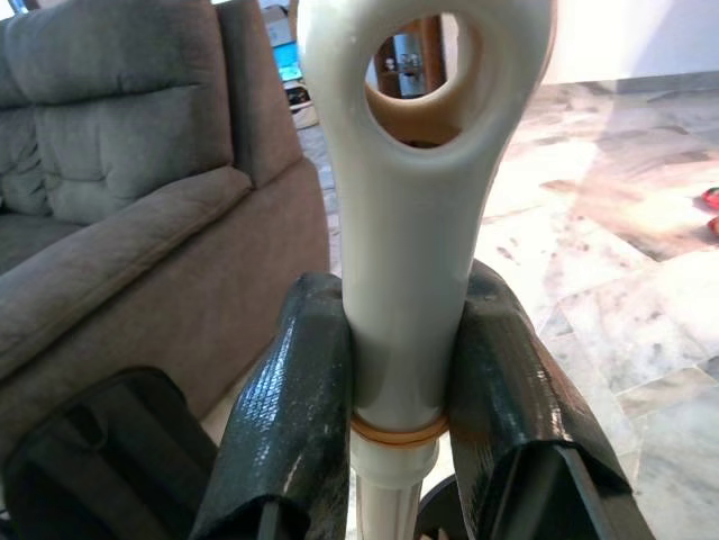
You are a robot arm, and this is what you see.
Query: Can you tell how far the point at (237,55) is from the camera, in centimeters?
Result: I'd estimate 92.6 centimeters.
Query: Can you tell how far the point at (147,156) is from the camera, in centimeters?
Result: I'd estimate 92.2 centimeters.
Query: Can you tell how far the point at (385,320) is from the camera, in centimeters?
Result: I'd estimate 7.2 centimeters.
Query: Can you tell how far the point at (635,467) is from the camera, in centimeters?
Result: I'd estimate 79.5 centimeters.
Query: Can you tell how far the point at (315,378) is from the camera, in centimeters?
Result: I'd estimate 6.3 centimeters.
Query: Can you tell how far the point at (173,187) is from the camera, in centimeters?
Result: I'd estimate 89.3 centimeters.
